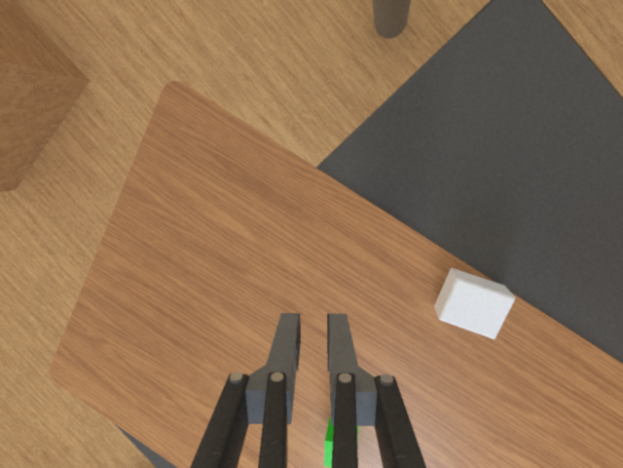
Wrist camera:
The block @ (x=473, y=303) from the surface at (x=304, y=94), distance? Report lengths in millimetres. A rough figure will do. -> 945
How far away from the viewer does the block @ (x=473, y=303) sit? Report lengths in millimetres. A rough figure will do. -> 241
The surface at (x=591, y=142) is how far from the camera? Report lengths in millimetres. A rough figure will do. -> 227
Where along the depth axis is the surface at (x=392, y=45), counting from the camera? Report lengths in millimetres. A rough figure will do. -> 972
What is the depth value of the surface at (x=238, y=20)? Report lengths in millimetres. A rough figure will do. -> 1038
